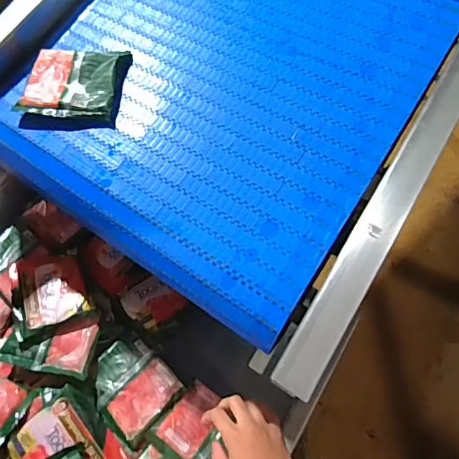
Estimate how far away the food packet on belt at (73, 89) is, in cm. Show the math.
Edge pixels: (15, 103), (120, 103)
Physical span: about 15.5 cm
Apparent span = 120 - 15 = 105 px
Focal length: about 450 px
Depth = focal length * physical span / apparent span = 450 * 15.5 / 105 = 66.4 cm
